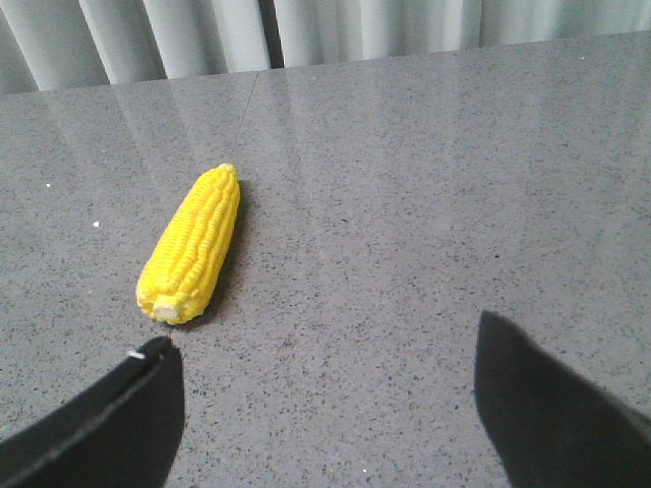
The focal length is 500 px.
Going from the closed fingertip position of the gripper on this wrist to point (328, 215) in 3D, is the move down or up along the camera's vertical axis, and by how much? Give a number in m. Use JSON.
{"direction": "up", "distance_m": 0.047}

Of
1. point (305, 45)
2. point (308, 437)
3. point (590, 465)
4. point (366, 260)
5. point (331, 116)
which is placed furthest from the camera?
point (305, 45)

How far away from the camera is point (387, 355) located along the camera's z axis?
31.7 cm

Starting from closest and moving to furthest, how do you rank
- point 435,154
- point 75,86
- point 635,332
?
point 635,332, point 435,154, point 75,86

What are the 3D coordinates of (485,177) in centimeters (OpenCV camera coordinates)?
(14.7, -4.9, 45.2)

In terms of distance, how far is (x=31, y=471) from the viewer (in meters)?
0.066

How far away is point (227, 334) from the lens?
13.56 inches

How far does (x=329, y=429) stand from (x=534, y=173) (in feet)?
0.974

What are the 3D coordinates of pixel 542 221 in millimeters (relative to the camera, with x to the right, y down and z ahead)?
(174, -9, 398)

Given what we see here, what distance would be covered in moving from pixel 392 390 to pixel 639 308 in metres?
0.169

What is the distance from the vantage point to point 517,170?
0.455m

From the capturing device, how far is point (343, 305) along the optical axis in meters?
0.353

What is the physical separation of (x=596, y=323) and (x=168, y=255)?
28.2 centimetres

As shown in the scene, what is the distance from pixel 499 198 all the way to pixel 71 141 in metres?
0.488

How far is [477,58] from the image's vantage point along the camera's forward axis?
2.149 ft

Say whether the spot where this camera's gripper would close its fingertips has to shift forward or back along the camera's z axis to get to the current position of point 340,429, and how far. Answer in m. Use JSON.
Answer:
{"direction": "forward", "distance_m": 0.167}

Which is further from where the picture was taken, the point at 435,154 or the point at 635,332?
the point at 435,154

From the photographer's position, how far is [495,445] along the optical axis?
108 millimetres

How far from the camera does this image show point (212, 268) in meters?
0.353

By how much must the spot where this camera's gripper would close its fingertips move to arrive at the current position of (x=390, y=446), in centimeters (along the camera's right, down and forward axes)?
(3.4, 8.4, 15.6)

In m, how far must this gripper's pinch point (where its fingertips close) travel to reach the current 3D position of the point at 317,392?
0.197

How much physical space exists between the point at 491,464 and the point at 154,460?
0.214 m

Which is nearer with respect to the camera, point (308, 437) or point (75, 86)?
point (308, 437)

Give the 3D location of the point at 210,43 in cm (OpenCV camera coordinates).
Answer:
(-16.0, -27.0, 71.9)

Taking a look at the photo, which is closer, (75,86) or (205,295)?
(205,295)

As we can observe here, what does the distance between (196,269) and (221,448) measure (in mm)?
115

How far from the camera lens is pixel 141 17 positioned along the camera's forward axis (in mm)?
700
